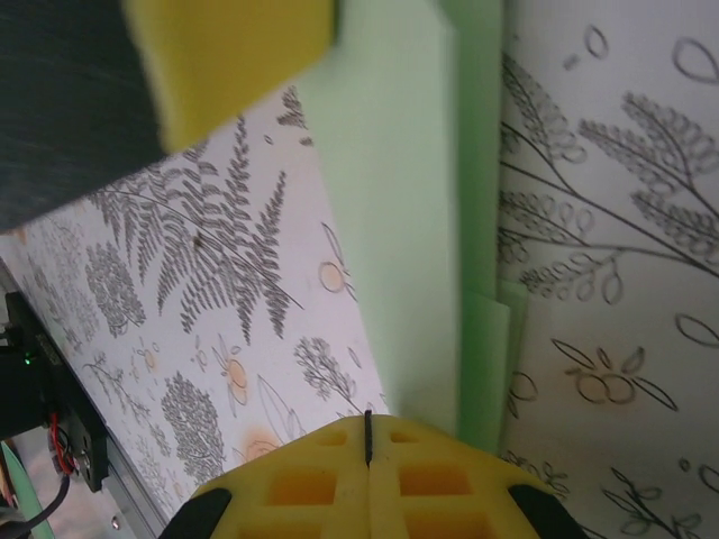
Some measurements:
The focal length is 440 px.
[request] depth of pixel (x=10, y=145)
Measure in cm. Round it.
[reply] 6
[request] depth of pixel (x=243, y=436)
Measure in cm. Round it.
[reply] 16
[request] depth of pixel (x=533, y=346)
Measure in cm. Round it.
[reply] 8
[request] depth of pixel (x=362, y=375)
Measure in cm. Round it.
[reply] 11
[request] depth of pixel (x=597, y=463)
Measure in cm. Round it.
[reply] 8
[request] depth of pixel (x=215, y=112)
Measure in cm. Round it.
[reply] 7
